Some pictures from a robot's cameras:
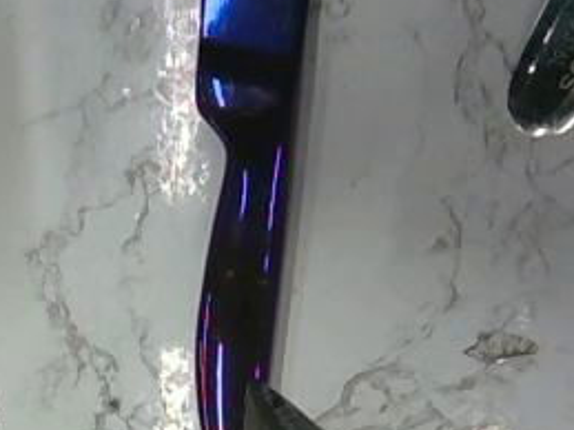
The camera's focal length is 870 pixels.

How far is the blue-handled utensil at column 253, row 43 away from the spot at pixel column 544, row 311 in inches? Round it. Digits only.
3
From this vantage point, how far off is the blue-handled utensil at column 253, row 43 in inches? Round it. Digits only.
6
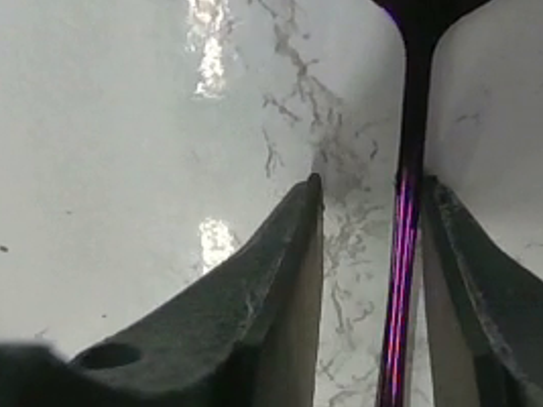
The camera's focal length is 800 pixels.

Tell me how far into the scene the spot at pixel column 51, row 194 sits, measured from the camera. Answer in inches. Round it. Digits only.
7
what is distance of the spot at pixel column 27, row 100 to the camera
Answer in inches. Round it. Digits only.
6
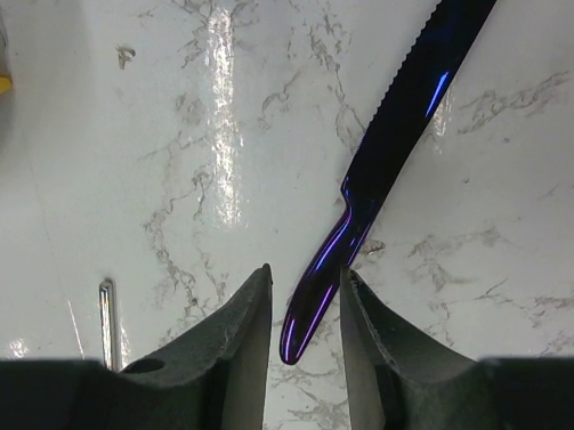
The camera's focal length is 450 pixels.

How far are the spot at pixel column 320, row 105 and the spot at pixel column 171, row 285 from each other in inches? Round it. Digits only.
5
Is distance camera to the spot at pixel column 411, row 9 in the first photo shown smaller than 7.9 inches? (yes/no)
Yes
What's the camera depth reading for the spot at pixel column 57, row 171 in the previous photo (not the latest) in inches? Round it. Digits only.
7
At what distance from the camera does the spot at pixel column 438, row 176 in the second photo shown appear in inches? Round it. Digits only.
6
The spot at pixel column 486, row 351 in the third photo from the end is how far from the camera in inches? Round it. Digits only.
7
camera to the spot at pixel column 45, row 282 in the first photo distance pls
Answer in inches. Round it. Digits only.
8
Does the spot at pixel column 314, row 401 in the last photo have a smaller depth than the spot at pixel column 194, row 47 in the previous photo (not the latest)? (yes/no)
No
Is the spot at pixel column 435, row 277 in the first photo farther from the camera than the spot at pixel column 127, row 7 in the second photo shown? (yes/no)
Yes
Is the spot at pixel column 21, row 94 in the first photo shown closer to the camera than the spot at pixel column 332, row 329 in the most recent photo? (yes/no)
Yes
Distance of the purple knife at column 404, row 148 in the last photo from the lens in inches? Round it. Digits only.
7
